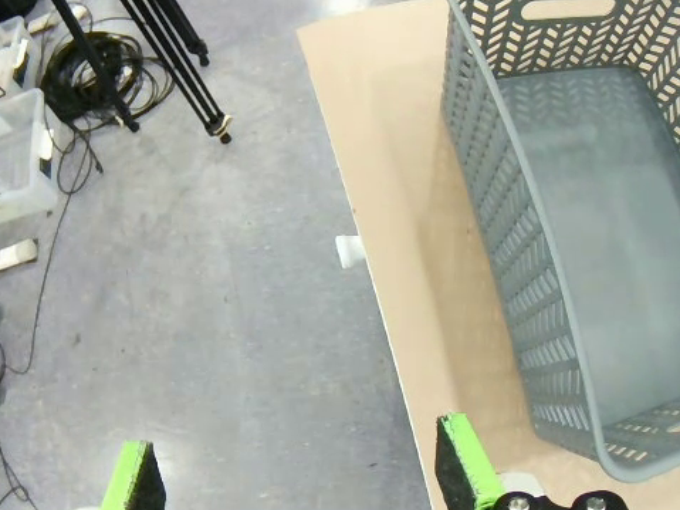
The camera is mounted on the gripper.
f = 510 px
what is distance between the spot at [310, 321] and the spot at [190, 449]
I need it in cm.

around 43.7 centimeters

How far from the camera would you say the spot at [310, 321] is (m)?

around 1.235 meters

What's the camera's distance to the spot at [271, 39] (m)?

around 1.489 meters

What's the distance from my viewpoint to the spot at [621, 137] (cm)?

around 37.7 centimeters

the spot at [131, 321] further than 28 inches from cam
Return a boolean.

true

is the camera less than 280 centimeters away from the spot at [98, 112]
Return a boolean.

true

